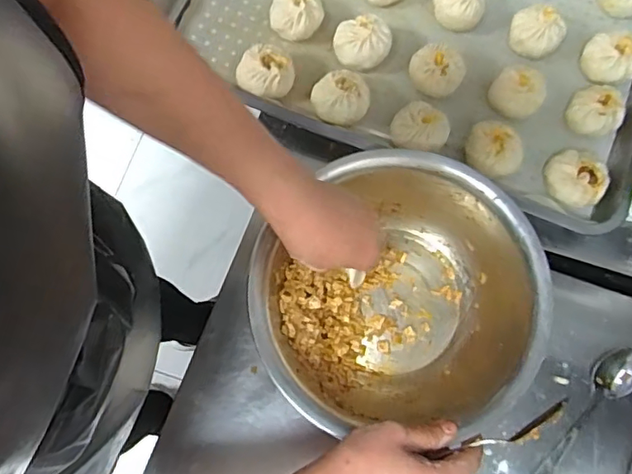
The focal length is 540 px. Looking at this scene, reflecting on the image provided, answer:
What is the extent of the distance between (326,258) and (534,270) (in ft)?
0.660

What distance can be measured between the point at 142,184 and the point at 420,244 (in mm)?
1025

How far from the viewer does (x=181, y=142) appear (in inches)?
15.49

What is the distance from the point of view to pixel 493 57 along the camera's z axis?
0.661 metres

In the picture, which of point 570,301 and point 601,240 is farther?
point 570,301

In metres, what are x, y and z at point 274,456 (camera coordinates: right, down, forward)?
(-0.041, 0.218, 0.534)

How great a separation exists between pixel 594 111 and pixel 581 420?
0.332 m

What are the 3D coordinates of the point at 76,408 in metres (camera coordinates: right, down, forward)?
(-0.194, 0.139, 0.436)

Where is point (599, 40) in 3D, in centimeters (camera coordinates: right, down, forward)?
(32.6, -22.5, 61.3)

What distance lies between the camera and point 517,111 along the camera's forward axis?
1.996ft

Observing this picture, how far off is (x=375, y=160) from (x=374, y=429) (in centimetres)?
24.9

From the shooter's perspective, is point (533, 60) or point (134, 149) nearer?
point (533, 60)

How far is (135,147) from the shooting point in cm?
133.9

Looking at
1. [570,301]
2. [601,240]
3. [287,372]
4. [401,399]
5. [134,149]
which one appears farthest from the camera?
[134,149]

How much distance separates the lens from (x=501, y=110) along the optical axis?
0.615 metres

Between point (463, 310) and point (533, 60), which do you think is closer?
point (463, 310)

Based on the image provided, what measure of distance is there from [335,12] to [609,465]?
0.602m

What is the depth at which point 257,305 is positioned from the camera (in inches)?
19.60

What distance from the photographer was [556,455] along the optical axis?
21.00 inches

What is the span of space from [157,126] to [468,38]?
44.4 centimetres

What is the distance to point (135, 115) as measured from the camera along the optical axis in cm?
38.6

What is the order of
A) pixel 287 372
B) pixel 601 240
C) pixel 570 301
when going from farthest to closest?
pixel 570 301, pixel 601 240, pixel 287 372

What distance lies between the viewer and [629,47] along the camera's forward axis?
1.973 ft
